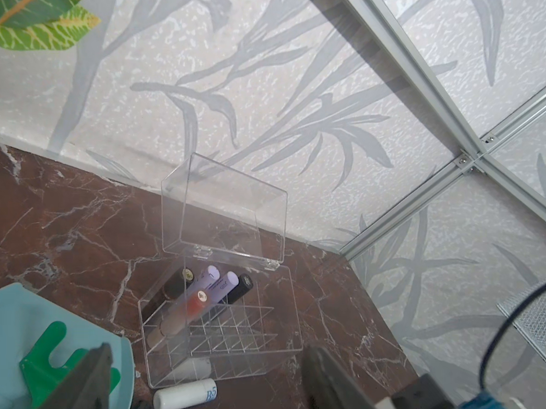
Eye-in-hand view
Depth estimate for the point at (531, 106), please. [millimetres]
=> 808 mm.
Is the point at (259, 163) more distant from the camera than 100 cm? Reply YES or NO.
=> NO.
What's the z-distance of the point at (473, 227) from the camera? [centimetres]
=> 83.9 cm.
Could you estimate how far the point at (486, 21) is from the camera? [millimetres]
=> 601 mm.
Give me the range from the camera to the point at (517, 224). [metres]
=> 0.793 m.
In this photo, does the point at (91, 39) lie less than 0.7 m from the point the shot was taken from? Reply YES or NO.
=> YES.
